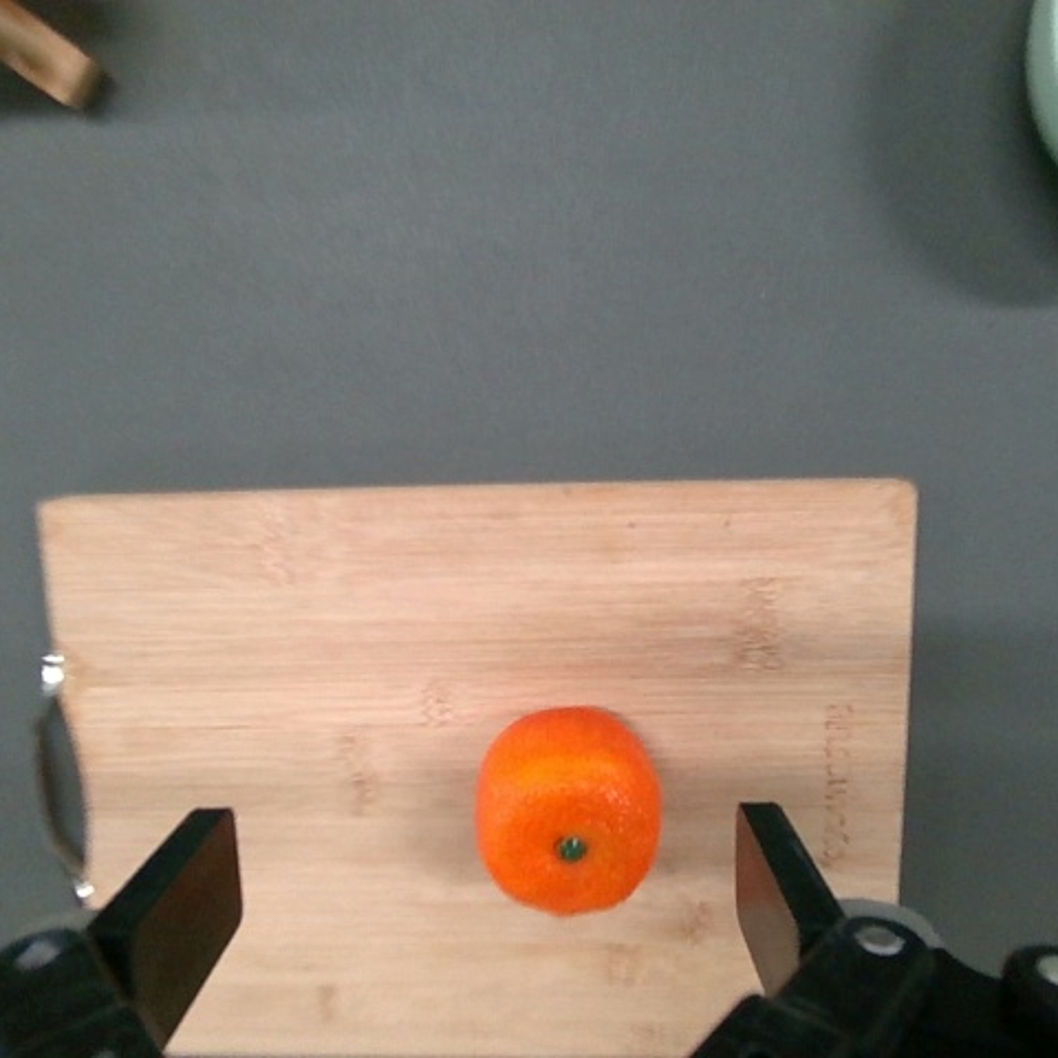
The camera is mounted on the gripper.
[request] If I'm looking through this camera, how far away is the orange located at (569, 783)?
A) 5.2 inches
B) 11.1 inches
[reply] B) 11.1 inches
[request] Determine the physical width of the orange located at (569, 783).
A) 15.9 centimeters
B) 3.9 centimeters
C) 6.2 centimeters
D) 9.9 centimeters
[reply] C) 6.2 centimeters
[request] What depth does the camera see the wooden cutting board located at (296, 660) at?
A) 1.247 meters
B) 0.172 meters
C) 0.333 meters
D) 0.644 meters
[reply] C) 0.333 meters
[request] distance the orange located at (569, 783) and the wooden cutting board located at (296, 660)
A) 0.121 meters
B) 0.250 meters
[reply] A) 0.121 meters
